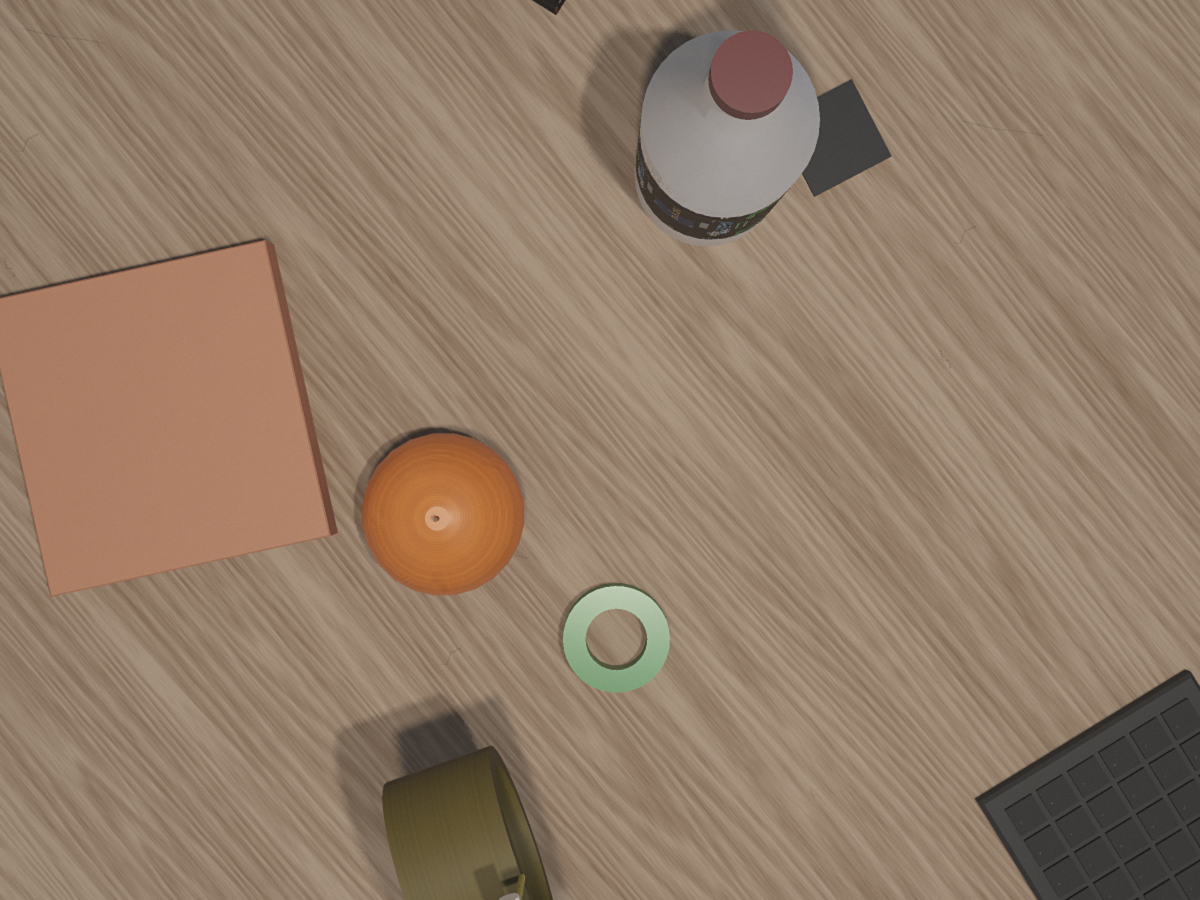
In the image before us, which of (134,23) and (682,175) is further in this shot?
(134,23)

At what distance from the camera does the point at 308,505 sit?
96.3 centimetres

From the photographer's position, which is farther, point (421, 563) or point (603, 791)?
point (603, 791)

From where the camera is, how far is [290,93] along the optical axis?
98.6 centimetres

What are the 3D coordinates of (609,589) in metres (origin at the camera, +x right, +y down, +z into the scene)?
(0.005, 0.072, 0.973)

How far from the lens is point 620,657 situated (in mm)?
993

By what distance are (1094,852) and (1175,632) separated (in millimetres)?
123

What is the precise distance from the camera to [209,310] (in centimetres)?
96.1

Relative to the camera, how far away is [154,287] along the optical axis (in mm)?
961

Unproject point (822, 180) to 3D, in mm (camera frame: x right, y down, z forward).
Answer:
(116, -141, 983)

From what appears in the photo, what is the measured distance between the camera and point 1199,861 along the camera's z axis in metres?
0.978

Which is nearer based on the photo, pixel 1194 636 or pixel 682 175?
pixel 682 175

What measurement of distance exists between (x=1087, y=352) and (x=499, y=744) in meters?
0.372

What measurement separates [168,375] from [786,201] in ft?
1.092

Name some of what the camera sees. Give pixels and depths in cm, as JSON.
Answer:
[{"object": "box", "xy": [162, 418], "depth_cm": 96.3}]

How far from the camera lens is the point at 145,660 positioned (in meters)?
0.993

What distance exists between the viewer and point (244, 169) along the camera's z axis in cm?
98.7

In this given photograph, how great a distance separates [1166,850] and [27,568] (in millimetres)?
614
